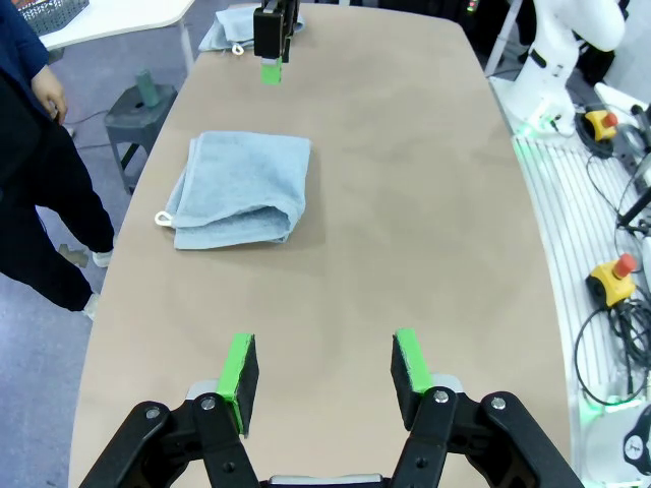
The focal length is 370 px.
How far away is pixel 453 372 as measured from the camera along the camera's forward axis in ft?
1.269

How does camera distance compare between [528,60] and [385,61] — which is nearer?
[385,61]

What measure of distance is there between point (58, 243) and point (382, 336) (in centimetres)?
165.5

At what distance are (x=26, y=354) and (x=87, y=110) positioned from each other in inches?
59.07

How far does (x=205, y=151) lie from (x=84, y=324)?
116.0cm

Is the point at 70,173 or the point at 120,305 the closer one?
the point at 120,305

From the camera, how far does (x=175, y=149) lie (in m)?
0.527

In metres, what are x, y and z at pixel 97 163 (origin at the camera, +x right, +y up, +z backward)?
(-1.188, 0.459, -1.642)

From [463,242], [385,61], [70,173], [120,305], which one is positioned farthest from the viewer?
[70,173]

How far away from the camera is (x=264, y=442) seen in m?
0.343

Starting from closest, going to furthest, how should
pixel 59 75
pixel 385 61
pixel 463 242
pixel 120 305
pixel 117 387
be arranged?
1. pixel 117 387
2. pixel 120 305
3. pixel 463 242
4. pixel 385 61
5. pixel 59 75

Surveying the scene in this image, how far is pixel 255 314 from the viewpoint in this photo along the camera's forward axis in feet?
1.346

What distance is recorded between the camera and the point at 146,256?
43.9cm

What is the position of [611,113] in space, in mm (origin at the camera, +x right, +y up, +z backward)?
(794, 380, -746)

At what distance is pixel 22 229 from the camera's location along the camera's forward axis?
665 mm

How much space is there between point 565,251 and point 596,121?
463 millimetres

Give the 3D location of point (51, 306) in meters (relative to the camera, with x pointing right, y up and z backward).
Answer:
(-1.172, -0.239, -1.268)

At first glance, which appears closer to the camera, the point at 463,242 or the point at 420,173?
the point at 463,242

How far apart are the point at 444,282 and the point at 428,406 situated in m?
0.367

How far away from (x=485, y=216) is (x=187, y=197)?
41.9 centimetres

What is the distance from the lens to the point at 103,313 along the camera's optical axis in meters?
0.398

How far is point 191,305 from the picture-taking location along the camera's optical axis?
0.411m

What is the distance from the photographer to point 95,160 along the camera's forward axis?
1.654 metres
